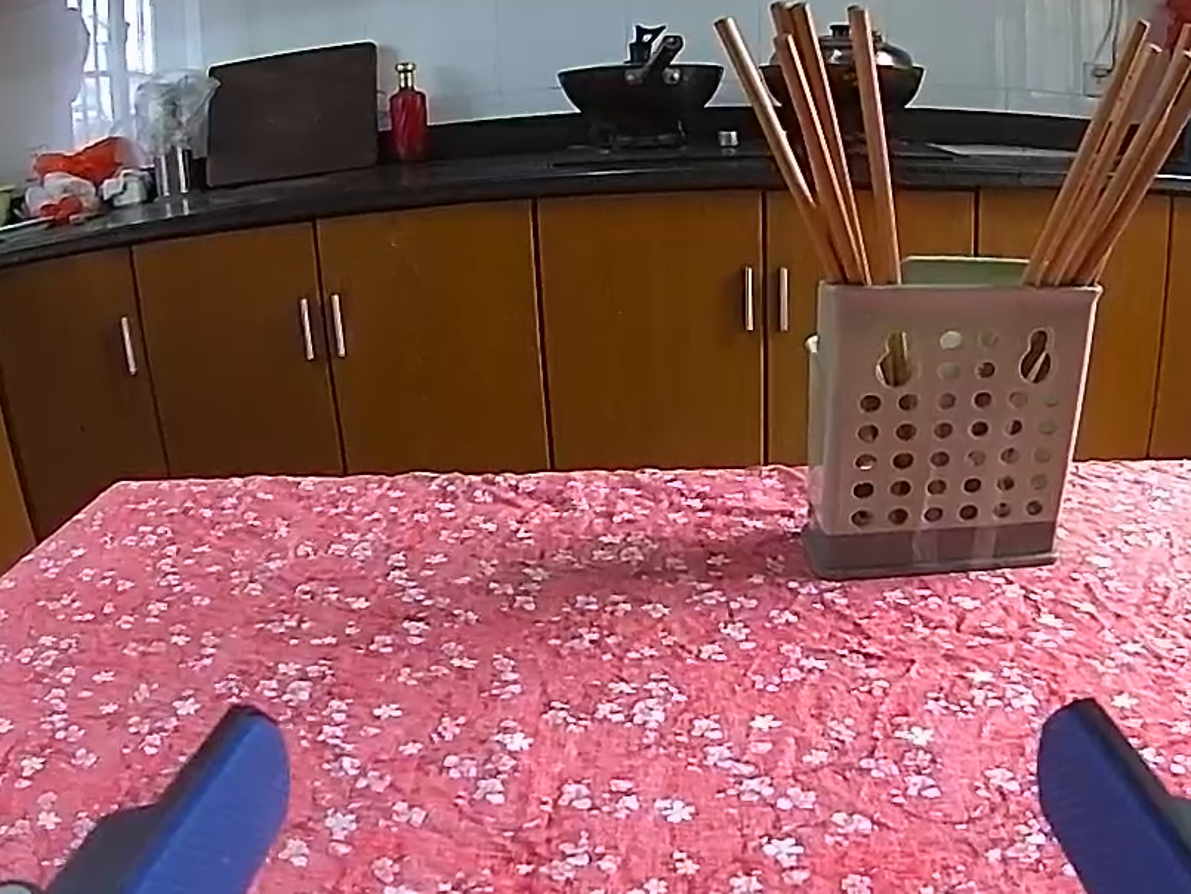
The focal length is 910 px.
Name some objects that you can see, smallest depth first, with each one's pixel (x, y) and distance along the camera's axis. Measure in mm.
wooden cabinet: [235, 326], 1467 mm
wooden cabinet: [931, 222], 1475 mm
wooden cabinet: [432, 316], 1484 mm
wooden cabinet: [654, 318], 1509 mm
red bottle: [407, 107], 1807 mm

